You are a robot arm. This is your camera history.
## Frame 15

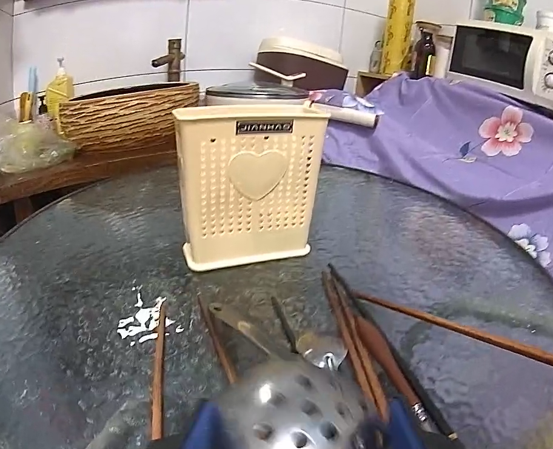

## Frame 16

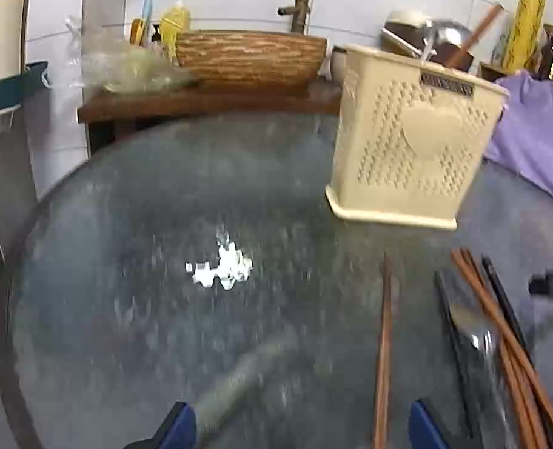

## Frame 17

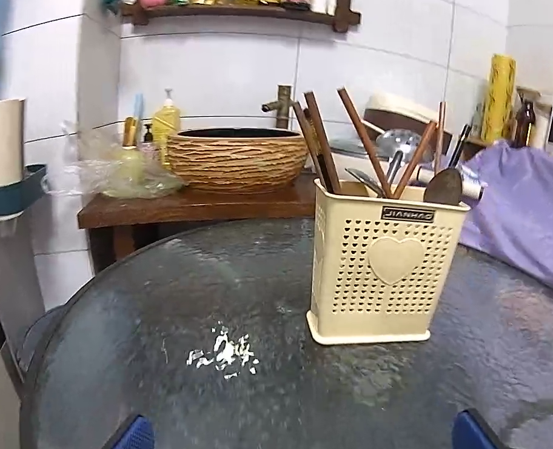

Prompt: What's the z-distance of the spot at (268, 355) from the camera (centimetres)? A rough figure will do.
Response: The depth is 35 cm.

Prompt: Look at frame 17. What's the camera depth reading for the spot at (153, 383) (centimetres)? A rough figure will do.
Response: The camera is 30 cm from the spot at (153, 383).

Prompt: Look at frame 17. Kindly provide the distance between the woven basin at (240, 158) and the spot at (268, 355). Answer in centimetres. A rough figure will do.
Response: They're about 59 cm apart.

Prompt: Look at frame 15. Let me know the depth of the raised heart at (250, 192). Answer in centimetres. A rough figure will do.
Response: The camera is 36 cm from the raised heart at (250, 192).

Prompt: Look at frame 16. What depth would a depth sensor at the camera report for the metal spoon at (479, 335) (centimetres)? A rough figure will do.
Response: The camera is 21 cm from the metal spoon at (479, 335).

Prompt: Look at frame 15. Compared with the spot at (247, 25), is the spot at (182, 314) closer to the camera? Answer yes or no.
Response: yes

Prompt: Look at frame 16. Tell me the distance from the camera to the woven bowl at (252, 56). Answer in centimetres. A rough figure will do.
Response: Approximately 78 cm.

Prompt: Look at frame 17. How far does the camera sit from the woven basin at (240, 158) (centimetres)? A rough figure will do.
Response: About 86 cm.

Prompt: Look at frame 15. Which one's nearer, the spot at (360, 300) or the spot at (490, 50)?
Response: The spot at (360, 300) is closest.

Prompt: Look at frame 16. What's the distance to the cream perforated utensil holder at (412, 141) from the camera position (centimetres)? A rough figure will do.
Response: Roughly 31 cm from the viewpoint.

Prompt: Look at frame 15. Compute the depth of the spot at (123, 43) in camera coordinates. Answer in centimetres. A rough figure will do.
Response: 108 cm from the camera.

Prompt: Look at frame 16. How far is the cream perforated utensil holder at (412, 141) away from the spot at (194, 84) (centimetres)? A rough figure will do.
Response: Straight line: 70 cm.

